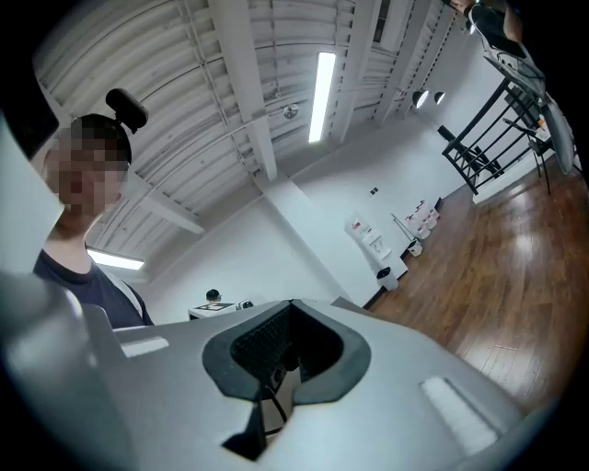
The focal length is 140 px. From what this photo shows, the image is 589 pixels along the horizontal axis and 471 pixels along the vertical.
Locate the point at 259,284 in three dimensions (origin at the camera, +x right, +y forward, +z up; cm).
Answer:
(-55.0, 211.7, -82.6)

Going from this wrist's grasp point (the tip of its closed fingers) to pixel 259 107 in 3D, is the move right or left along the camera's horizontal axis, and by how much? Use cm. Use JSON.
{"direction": "left", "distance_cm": 34.8}

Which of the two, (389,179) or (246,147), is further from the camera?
(389,179)

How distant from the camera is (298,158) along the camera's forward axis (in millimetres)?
2669

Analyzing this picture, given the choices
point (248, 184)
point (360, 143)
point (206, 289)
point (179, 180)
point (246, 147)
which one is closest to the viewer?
point (179, 180)

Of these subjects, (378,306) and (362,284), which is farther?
(362,284)

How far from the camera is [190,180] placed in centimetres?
166.5

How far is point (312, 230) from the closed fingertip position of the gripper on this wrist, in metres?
2.015

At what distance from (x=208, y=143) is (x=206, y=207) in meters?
1.435

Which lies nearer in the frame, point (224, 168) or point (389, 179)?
point (224, 168)

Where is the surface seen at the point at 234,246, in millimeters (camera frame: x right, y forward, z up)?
(-1017, 2278, -222)

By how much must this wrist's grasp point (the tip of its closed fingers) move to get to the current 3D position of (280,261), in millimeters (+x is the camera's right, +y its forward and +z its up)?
(-207, 2104, -408)

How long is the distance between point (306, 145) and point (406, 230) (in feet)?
8.723

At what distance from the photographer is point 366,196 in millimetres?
2521

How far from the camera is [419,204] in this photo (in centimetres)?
232.5

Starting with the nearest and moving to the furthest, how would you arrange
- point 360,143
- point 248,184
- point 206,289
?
point 206,289 < point 248,184 < point 360,143

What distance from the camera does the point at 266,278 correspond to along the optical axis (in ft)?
7.030

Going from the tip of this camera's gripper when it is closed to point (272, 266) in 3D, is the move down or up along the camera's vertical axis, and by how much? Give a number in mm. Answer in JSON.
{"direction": "down", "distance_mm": 482}

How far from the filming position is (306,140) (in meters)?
2.524

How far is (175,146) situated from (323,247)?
233.5 centimetres

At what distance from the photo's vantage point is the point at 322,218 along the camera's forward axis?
2148mm

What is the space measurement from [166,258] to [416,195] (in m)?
5.374

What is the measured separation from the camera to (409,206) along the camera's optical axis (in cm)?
240.8

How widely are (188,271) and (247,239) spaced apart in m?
1.284

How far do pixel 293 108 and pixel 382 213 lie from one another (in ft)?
7.607

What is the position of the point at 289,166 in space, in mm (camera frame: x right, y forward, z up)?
(-81, 2620, 1342)

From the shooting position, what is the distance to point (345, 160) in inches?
108.79
